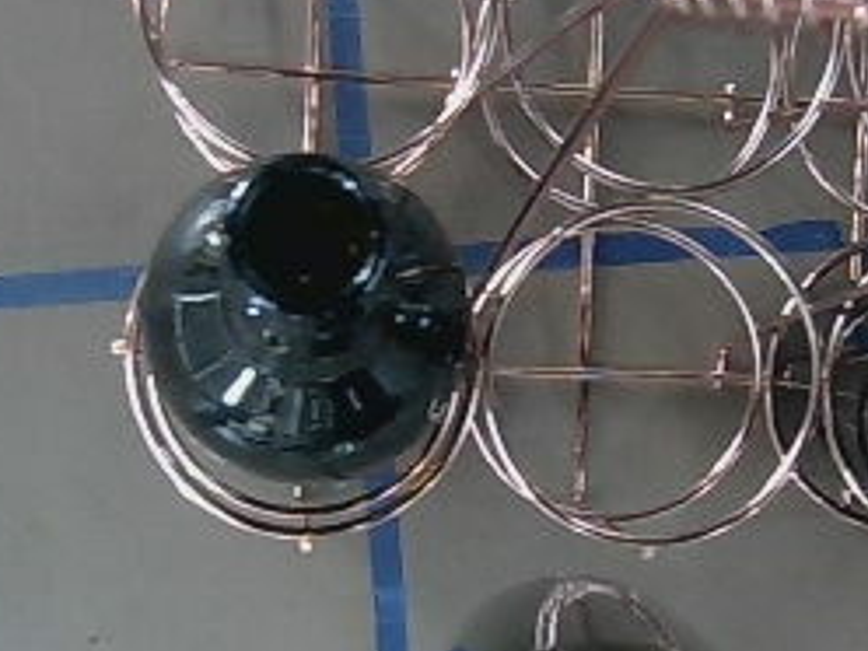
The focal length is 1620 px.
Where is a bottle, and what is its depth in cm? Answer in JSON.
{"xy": [302, 302], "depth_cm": 25.2}
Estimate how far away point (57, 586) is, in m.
0.502
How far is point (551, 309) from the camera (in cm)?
51.0
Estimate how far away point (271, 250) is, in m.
0.252
